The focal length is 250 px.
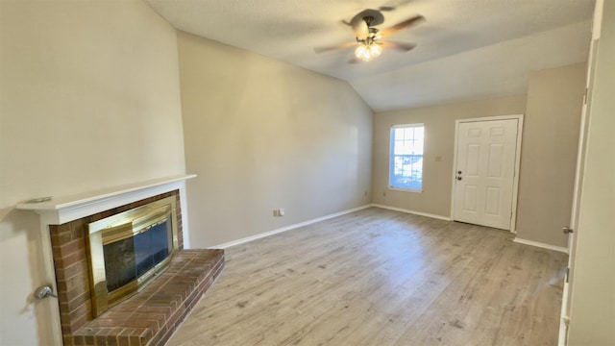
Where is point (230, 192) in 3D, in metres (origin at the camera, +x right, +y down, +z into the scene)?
(-1.12, 0.29, 3.60)

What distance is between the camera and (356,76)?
4.88 meters

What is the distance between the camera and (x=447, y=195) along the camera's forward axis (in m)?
5.08

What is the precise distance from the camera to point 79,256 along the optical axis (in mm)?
1669

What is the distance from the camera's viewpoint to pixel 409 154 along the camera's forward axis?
5.68 m

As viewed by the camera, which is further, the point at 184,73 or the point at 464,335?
the point at 184,73

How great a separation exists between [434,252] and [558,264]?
139cm

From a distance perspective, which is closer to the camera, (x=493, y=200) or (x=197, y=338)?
(x=197, y=338)

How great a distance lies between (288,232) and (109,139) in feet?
9.56

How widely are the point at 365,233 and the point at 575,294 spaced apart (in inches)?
127

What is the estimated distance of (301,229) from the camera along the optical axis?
4.42 metres

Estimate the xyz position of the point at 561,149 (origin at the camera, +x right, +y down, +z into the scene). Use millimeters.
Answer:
(3541, -328, 3445)

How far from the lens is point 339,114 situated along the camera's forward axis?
5.20m

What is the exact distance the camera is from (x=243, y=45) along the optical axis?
343 centimetres

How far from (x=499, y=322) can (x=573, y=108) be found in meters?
3.15

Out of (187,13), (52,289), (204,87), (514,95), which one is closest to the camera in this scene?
(52,289)

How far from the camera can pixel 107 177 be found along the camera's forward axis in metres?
1.95

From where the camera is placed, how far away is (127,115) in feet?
7.11

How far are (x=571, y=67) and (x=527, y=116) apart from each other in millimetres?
738

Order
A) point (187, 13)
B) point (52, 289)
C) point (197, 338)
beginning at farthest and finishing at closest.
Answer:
point (187, 13), point (197, 338), point (52, 289)

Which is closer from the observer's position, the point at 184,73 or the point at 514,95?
the point at 184,73

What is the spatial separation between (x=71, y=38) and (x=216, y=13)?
1368 millimetres

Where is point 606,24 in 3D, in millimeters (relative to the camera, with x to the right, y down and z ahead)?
(1212, -601, 1001)
